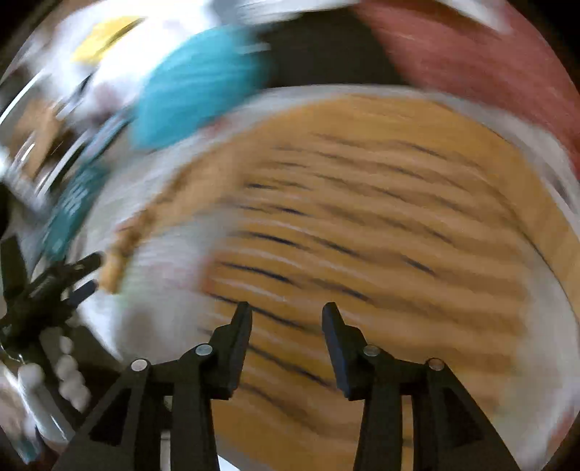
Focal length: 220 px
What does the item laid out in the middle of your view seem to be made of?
Soft knit fabric

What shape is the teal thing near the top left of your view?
Rounded and lumpy

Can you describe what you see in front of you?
A mustard-coloured top with dark horizontal stripes is spread out on a pale surface, with its sleeves reaching to either side. My black gripper fingers are at the bottom of the view. Blurry items in several colours are gathered along the top and left.

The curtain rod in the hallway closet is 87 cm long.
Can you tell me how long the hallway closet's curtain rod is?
The curtain rod in the hallway closet is 87 cm long.

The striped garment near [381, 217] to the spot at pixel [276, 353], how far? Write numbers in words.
Eighteen centimetres

